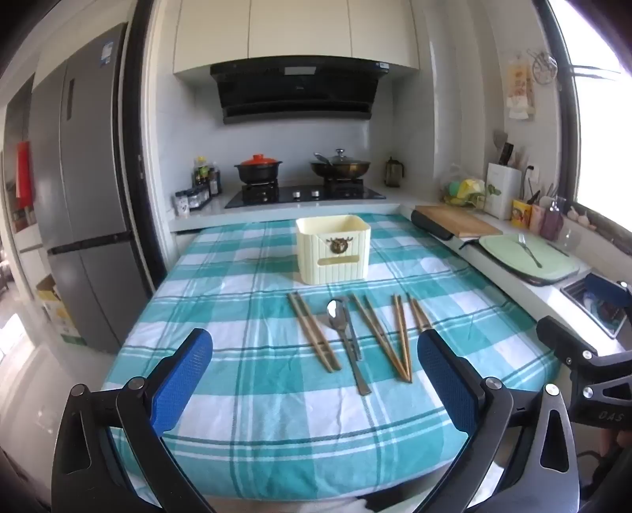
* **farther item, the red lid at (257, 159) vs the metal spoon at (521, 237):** the red lid
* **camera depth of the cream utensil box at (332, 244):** 52 cm
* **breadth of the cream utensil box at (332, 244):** 16 cm
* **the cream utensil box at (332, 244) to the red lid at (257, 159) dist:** 83 cm
